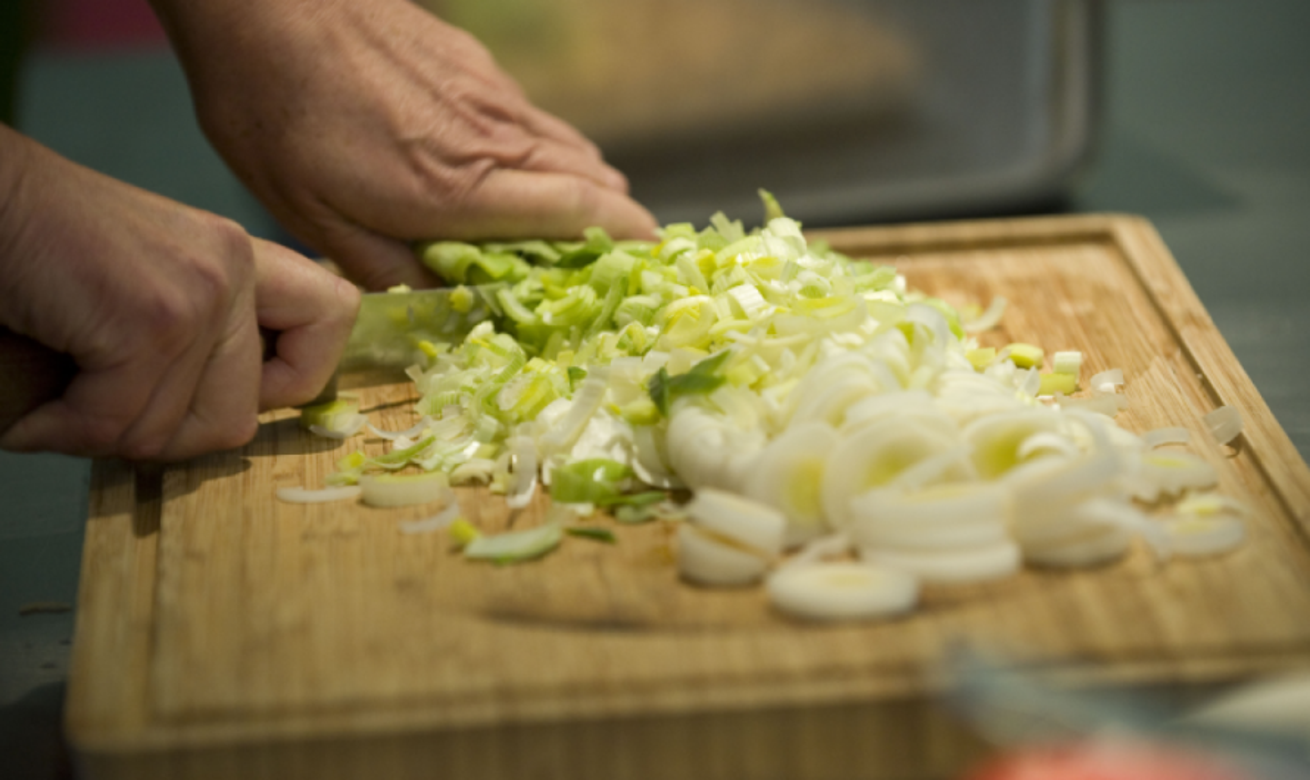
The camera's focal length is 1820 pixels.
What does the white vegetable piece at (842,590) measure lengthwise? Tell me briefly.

It's 3.0 centimetres long.

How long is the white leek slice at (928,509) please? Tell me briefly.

Best guess, 3.2 centimetres.

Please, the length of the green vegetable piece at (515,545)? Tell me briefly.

Around 2.2 centimetres long.

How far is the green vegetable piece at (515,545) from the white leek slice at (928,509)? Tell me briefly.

Roughly 8.9 centimetres in a straight line.

